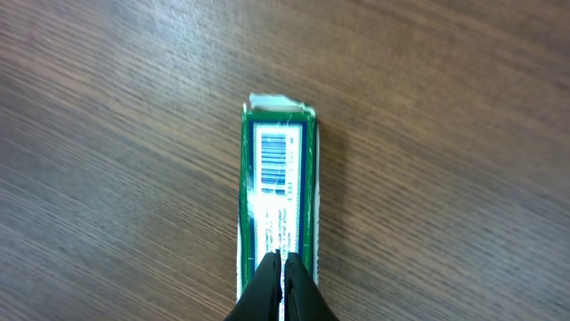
How much must you move, and which ways, to put your fingers on the pack at column 277, row 214? I need it in metres.

left: 0.002m; up: 0.007m; forward: 0.019m

How far must the jaws travel forward to reach the level of the black barcode at column 273, row 160? I need it in metres.

around 0.024m

Lateral shift needed to align the end effector with the black barcode at column 273, row 160? I need it in metres.

left: 0.003m

How far should the fingers shift up or down, in the wrist frame, to be in line with the black barcode at column 273, row 160? I need it in metres.

up: 0.027m

